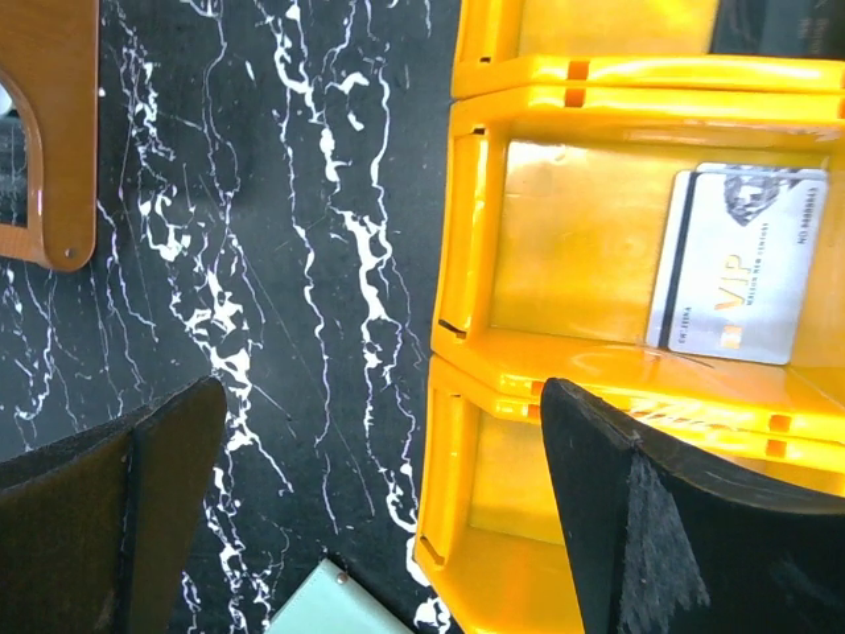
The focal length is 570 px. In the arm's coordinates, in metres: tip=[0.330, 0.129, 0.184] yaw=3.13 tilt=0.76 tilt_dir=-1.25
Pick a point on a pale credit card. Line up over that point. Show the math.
Pale credit card: pixel (746, 211)
Spot straight below the gripper: (467, 317)
Offset right in the image: about 0.122 m
Offset up in the image: about 0.048 m
Image right, in the arm's axes = (cos(yaw), sin(yaw)) = (cos(3.13), sin(3.13)) = (-1.000, 0.012)
Image up, in the arm's axes = (-sin(yaw), cos(yaw)) = (-0.012, -1.000)
Move = offset right * image right + offset up * image up = 0.122 * (-1.000, 0.012) + 0.048 * (-0.012, -1.000) = (-0.123, -0.047) m
New position = tip + move = (0.330, 0.129) + (-0.123, -0.047) = (0.207, 0.082) m
Distance to move = sqrt((-0.123)^2 + (-0.047)^2) = 0.132 m
Already lined up (within 0.02 m)? 0.132 >= 0.02, so no
